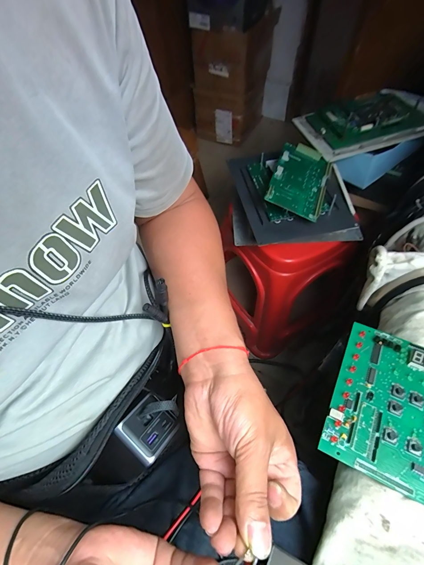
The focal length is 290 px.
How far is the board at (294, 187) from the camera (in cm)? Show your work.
Opposite edges: (314, 149), (289, 211)
True span ~ 14.9 cm
Span in the image = sqrt((314 - 289)**2 + (211 - 149)**2) = 67 px
Depth = focal length * true span / span in the image = 290 * 14.9 / 67 = 64.5 cm
